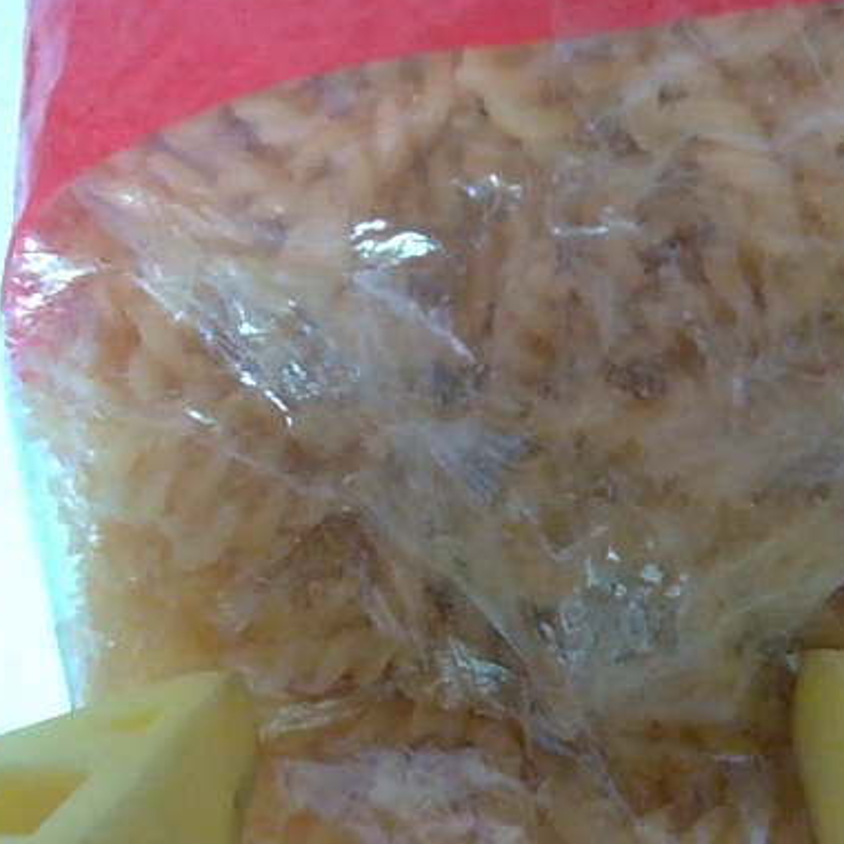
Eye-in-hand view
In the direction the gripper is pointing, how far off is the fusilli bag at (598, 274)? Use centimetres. 1.5 cm.
